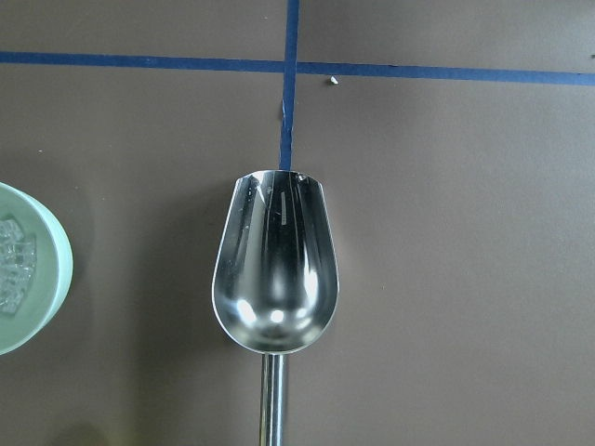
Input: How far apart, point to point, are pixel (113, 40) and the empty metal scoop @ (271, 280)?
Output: 25.4 centimetres
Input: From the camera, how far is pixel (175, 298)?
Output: 37.7 centimetres
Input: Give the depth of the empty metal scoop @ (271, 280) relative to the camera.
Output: 34.3 centimetres
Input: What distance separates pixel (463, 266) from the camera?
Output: 37.3 centimetres
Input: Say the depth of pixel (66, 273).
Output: 36.4 centimetres
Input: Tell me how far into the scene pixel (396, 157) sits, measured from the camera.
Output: 37.4 centimetres
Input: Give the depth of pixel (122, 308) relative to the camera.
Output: 37.8 centimetres
